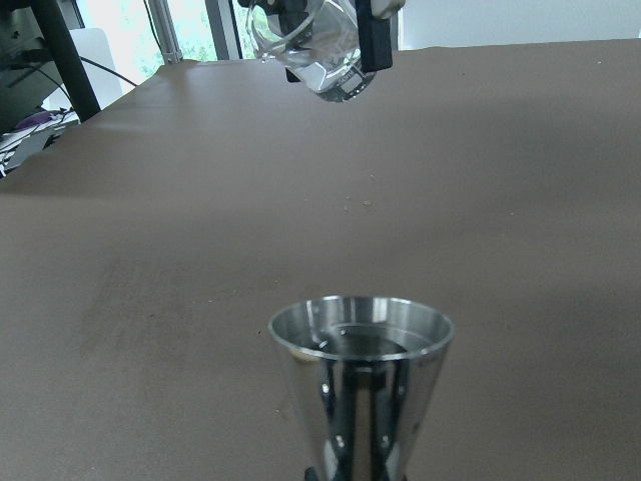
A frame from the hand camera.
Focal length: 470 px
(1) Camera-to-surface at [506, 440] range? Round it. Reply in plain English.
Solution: The camera depth at the surface at [506, 440] is 10 inches.
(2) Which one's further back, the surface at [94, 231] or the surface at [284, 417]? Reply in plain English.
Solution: Of the surface at [94, 231] and the surface at [284, 417], the one farther from the camera is the surface at [94, 231].
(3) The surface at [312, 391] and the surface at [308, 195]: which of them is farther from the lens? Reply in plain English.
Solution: Of the pair the surface at [312, 391] and the surface at [308, 195], the one farther out is the surface at [308, 195].
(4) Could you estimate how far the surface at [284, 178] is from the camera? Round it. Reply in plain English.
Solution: Along the camera's viewing axis, the surface at [284, 178] is 22 inches out.
